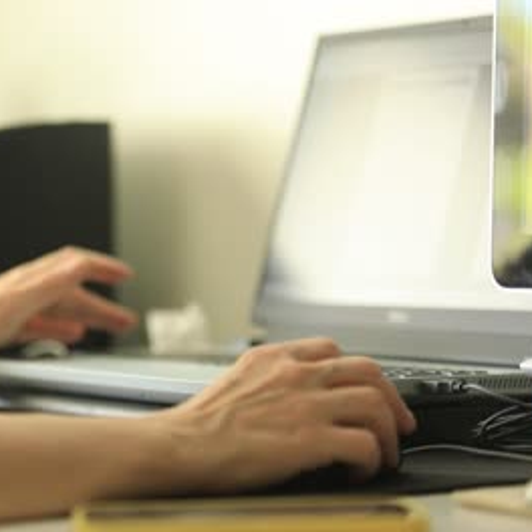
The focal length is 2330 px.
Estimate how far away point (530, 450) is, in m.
1.527
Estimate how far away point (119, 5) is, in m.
2.337
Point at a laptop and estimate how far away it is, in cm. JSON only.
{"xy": [367, 234], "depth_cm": 190.0}
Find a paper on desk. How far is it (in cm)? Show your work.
Pixel: (178, 329)
Endpoints: (148, 329), (208, 329)
Apparent size = 208 - 148 = 60 px
Physical size ≈ 5.4 cm
Depth = focal length * physical size / apparent size = 2330 * 5.4 / 60 = 209.7 cm
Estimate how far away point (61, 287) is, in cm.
195.5
